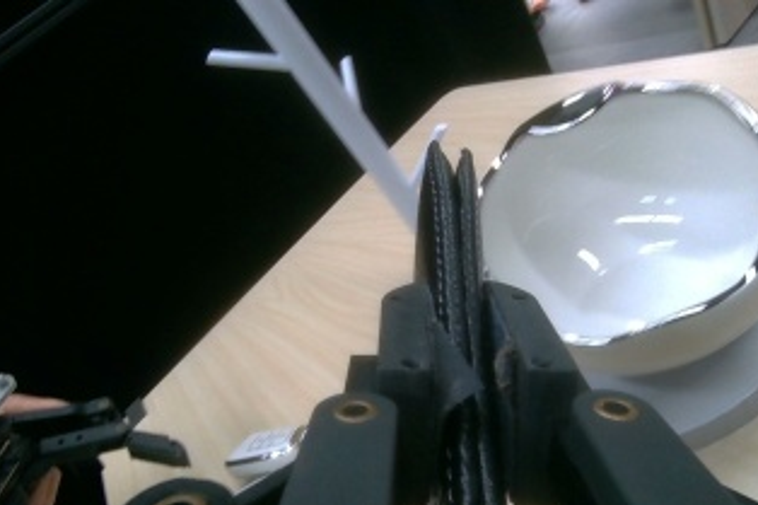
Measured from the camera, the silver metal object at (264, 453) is 0.35 m away.
